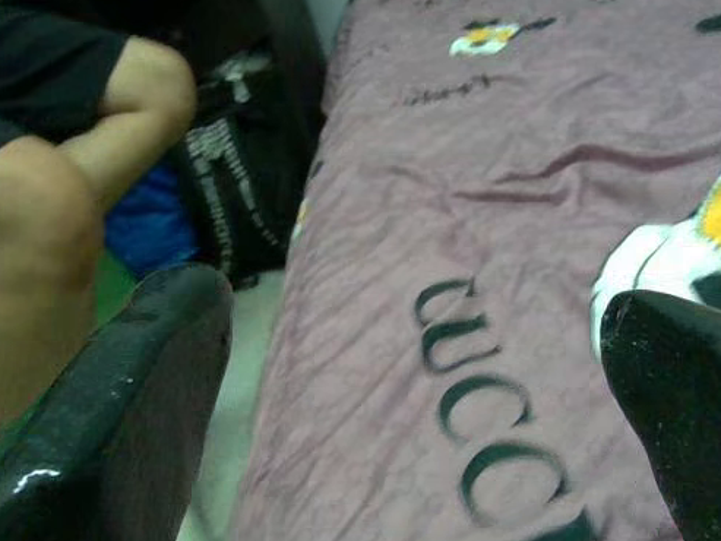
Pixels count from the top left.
what depth is point (85, 376) at
~2.5 inches
Please tell me the depth of point (399, 205) as seen from the camera.
~19.2 inches
Point (693, 88) — depth?
~18.9 inches
